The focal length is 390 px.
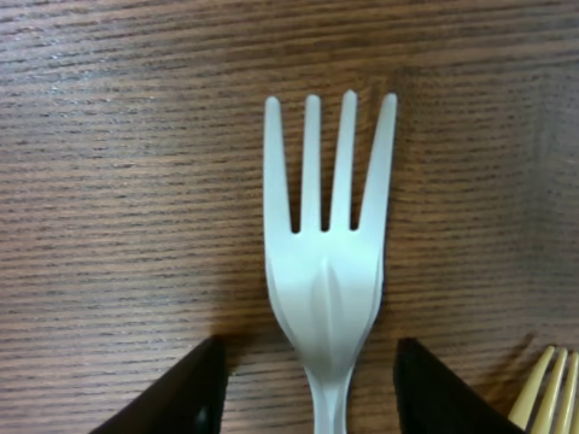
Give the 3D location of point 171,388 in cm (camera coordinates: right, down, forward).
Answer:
(-2.0, 3.0, 6.9)

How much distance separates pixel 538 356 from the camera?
100mm

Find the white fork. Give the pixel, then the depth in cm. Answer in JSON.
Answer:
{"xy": [329, 241], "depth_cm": 8.5}

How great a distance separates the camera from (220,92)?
8.0 cm

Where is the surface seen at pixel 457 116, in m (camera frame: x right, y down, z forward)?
(0.036, -0.022, 0.081)

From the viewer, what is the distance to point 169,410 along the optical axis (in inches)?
2.46

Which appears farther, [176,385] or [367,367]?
[367,367]

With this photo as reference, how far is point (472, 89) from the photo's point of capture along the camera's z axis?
80 millimetres

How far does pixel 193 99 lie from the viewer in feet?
0.265

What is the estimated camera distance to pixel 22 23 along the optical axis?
7.7 centimetres

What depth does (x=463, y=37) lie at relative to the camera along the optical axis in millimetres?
77

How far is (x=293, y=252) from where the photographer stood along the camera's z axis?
87mm

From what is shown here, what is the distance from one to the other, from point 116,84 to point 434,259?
0.079 metres

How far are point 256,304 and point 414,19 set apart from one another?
0.071 metres

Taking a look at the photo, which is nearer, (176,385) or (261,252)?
(176,385)

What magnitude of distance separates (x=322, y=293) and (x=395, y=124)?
4.1 cm

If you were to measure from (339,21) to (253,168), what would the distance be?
34mm
